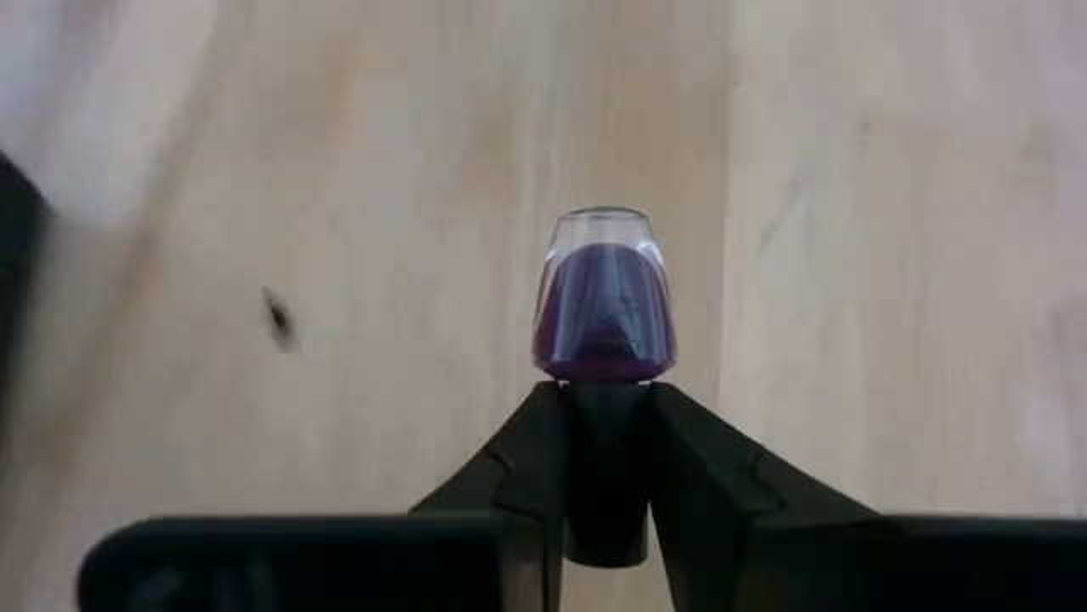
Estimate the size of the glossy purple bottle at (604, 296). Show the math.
Physical size: about 3.1 cm
Edge pixels: (604, 208), (604, 381)
Size in pixels = 381 - 208 = 173 px
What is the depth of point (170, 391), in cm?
16.1
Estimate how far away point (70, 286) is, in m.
0.169
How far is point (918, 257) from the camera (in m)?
0.178
